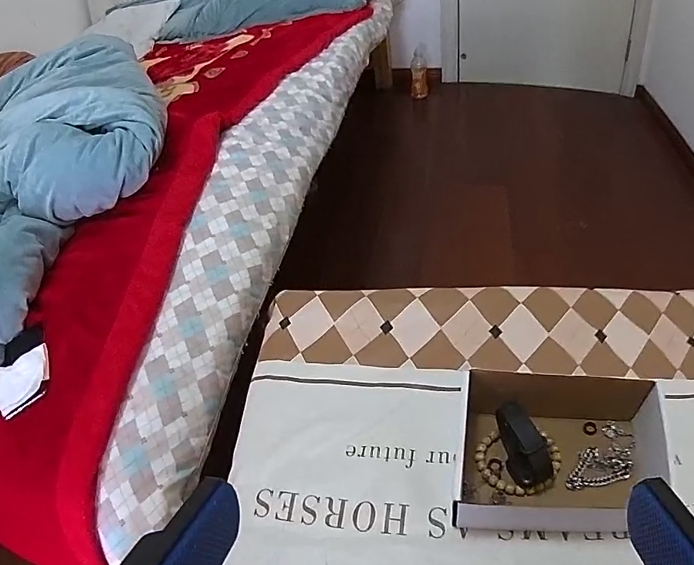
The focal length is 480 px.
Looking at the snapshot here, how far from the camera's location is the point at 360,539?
1.183 ft

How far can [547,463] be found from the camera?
342 mm

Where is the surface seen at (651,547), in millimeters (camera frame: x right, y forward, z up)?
(67, 78, -59)

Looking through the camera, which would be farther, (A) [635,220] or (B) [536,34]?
(B) [536,34]

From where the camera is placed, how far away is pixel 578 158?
4.924 ft

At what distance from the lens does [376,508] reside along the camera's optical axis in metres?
0.38

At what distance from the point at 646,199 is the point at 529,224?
18.09 inches

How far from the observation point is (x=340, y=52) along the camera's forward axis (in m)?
1.19

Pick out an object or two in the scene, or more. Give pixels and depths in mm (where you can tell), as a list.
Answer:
- bed (134,251): 614 mm
- wooden bead bracelet (489,464)
- shallow cardboard box (655,444): 321 mm
- cloth-covered table (350,560): 348 mm
- black watch (522,442): 349 mm
- silver chain (601,465)

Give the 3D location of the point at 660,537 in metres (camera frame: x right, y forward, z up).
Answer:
(0.066, 0.074, -0.054)

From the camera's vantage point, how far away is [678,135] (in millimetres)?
1464

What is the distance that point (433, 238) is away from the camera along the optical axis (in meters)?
1.28

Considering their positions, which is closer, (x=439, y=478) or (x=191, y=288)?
(x=439, y=478)

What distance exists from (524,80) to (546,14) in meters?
0.36

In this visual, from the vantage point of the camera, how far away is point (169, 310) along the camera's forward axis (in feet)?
1.85

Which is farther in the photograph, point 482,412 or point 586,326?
point 586,326

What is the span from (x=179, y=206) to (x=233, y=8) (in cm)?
133.8

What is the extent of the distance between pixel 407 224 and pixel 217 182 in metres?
0.71
